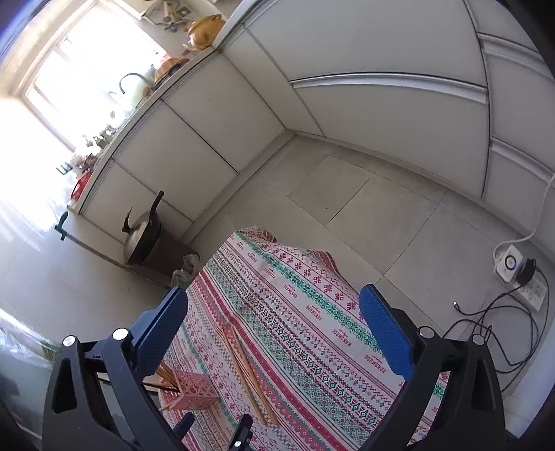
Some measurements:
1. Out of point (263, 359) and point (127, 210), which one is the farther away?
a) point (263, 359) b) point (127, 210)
b
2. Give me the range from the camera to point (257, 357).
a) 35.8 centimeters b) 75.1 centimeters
a
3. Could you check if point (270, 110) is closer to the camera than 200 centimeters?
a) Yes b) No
a
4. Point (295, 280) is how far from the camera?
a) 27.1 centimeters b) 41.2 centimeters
b
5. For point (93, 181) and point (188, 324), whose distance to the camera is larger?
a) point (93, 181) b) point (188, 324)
a
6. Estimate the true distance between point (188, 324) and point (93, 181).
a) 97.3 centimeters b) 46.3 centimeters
a
